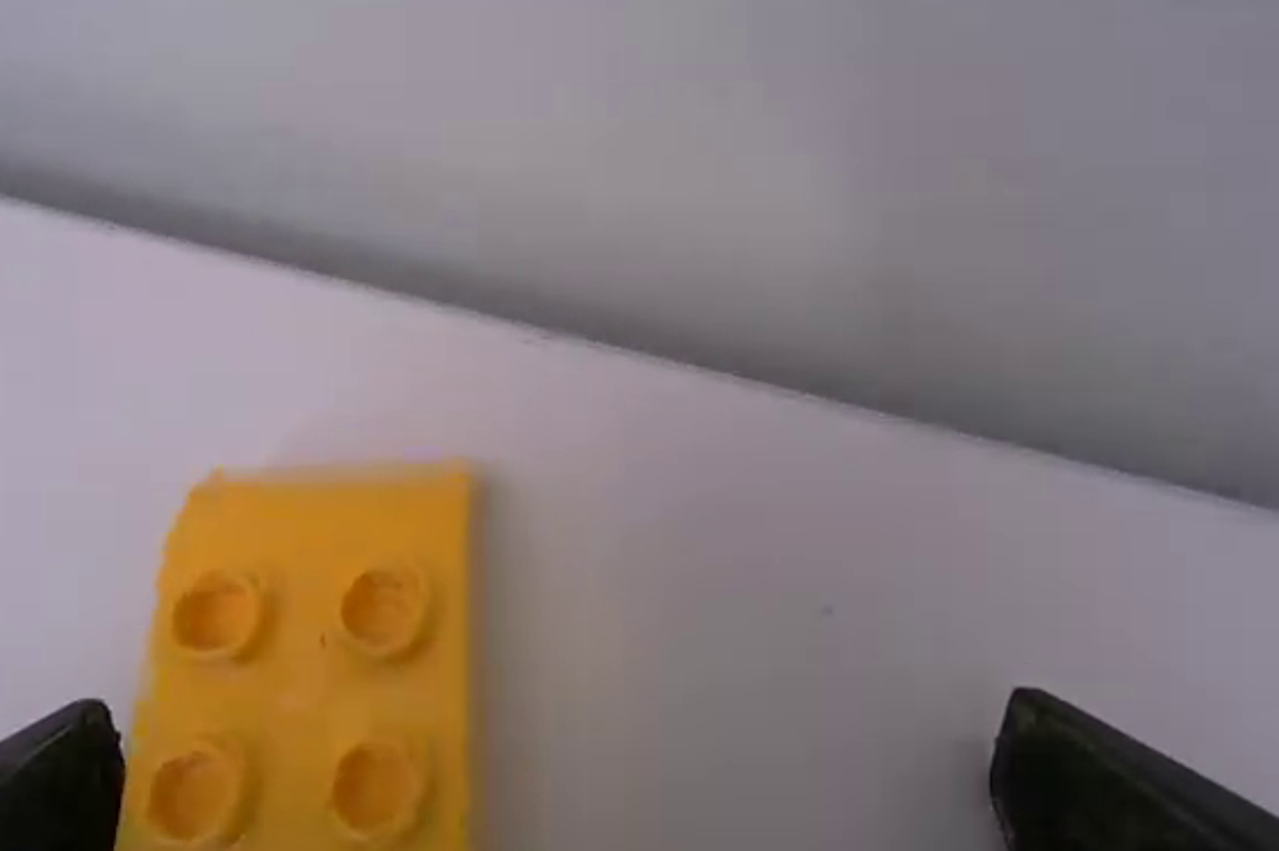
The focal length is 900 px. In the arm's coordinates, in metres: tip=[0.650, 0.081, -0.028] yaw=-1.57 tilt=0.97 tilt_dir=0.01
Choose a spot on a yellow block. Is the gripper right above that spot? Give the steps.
Yellow block: at (306, 708)
Where the gripper would land: (561, 759)
Offset right in the image ≈ -0.024 m
Offset up in the image ≈ 0.001 m
Image right, in the arm's axes = (cos(yaw), sin(yaw)) = (cos(-1.57), sin(-1.57)) = (0.001, -1.000)
Image up, in the arm's axes = (-sin(yaw), cos(yaw)) = (1.000, 0.001)
Move = offset right × image right + offset up × image up = -0.024 × (0.001, -1.000) + 0.001 × (1.000, 0.001) = (0.001, 0.024) m
Target = tip + move = (0.650, 0.081) + (0.001, 0.024) = (0.651, 0.105) m
Distance to move = √(0.001² + 0.024²) = 0.024 m
Lined up (within 0.02 m)? 0.024 ≥ 0.02, so no
